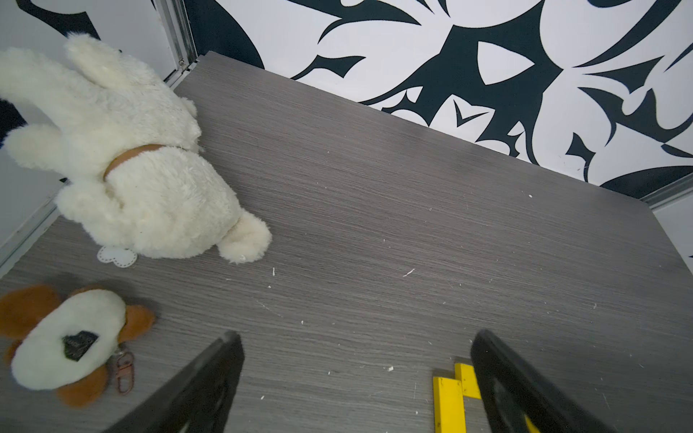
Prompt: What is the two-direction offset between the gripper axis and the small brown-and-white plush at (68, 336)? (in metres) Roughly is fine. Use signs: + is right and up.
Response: (-0.24, -0.09)

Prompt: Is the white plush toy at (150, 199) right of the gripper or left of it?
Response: left

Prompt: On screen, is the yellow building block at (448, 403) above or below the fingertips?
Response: below

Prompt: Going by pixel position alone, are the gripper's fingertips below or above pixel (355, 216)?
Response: below

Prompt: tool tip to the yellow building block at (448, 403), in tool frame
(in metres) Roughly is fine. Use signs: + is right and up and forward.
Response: (0.11, -0.21, 0.09)

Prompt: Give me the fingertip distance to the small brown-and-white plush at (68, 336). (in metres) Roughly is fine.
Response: 0.26

